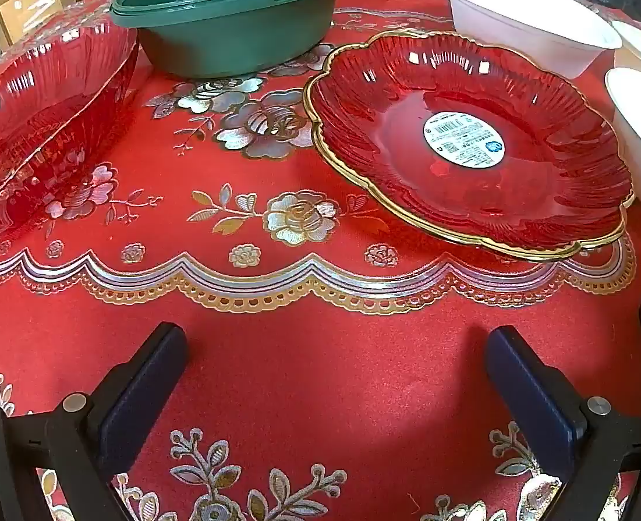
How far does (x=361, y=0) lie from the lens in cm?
27.4

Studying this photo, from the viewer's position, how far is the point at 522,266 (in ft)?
0.417

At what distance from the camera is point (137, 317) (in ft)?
0.400

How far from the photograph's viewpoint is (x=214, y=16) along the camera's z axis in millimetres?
144

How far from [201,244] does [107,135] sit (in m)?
0.111

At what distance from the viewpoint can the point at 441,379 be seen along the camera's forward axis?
0.355 feet

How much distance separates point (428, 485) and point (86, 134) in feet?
0.673

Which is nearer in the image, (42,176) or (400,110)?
(42,176)

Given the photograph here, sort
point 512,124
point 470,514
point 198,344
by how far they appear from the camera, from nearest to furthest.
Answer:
point 470,514
point 198,344
point 512,124

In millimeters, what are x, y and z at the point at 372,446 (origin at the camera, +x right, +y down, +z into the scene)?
(15, 57, 99)

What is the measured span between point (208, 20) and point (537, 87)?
0.616ft

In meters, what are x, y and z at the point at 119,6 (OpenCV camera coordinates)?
(-0.128, -0.154, 0.155)

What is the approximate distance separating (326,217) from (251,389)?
0.072 m

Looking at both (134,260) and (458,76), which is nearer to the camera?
(134,260)

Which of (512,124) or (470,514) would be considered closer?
(470,514)

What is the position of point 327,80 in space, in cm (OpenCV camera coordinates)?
(0.3, -8.4, 15.3)

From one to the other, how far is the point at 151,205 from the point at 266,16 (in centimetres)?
11.5

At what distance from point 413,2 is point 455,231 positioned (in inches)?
11.79

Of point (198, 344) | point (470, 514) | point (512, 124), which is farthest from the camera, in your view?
point (512, 124)

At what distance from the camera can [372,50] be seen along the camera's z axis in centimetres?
17.0

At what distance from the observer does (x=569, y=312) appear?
11.6cm

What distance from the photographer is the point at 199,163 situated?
0.161 meters

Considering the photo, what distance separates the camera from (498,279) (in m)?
0.125
